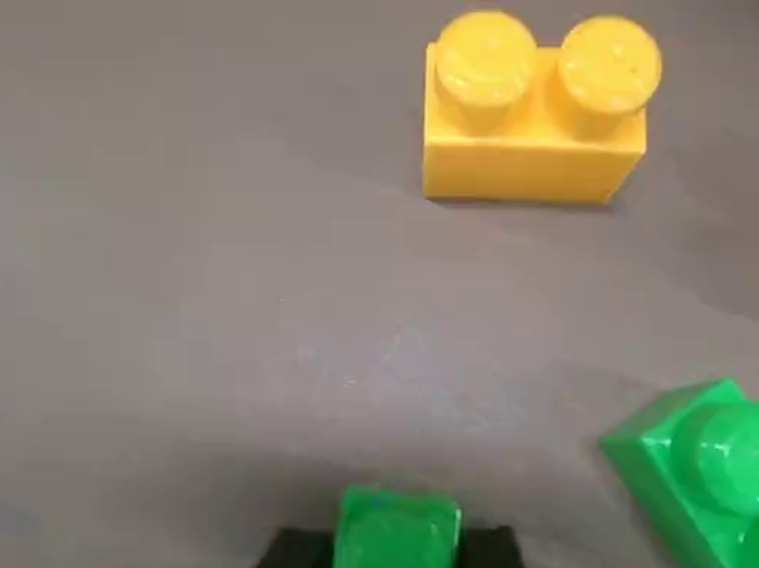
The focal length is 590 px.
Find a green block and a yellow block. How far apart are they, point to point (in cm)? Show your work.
Green block: at (712, 461), depth ≈ 13.7 cm
Yellow block: at (527, 121), depth ≈ 16.0 cm
Gap across the image ≈ 9.8 cm
Depth gap = 16.0 − 13.7 = 2.3 cm
Straight-line distance = √(gap across the image² + depth gap²) = √(9.8² + 2.3²) = 10.1 cm
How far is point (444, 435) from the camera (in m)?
0.188
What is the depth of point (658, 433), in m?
0.153
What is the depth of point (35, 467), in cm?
18.2
